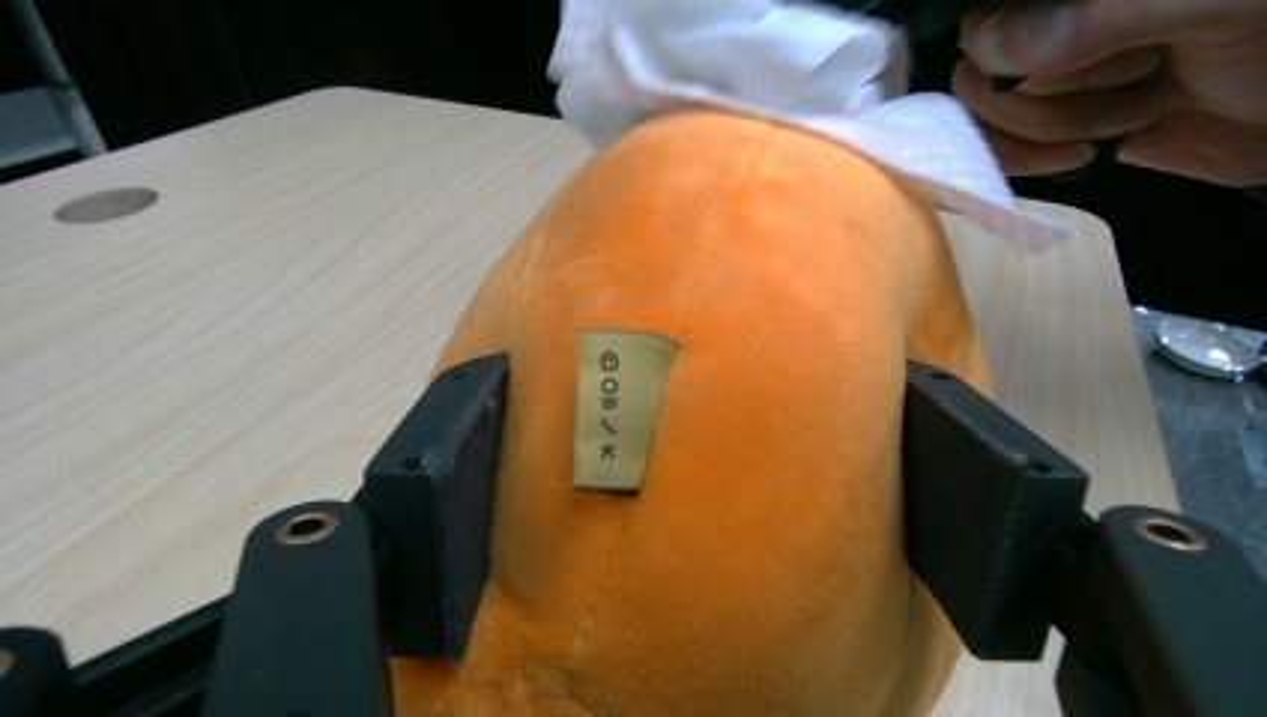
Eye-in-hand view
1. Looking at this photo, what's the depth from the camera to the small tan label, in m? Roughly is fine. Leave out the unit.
0.08
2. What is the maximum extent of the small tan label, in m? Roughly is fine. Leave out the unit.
0.02
